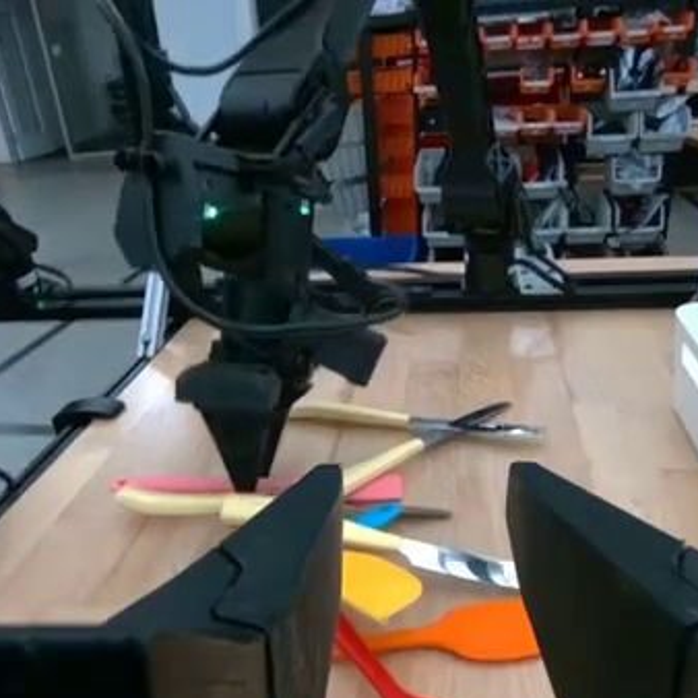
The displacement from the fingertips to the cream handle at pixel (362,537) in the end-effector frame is 0.01m left, 0.17m down and 0.25m forward.
